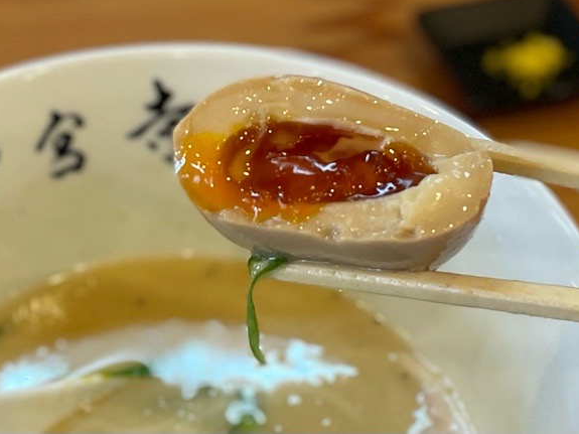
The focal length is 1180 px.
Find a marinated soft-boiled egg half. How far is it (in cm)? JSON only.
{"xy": [331, 175], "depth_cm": 20.1}
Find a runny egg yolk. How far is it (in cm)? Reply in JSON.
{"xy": [294, 167], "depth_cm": 20.2}
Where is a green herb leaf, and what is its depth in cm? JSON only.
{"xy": [256, 275], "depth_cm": 20.3}
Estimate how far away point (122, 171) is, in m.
0.281
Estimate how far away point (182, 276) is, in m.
0.303
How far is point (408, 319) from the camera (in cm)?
28.3
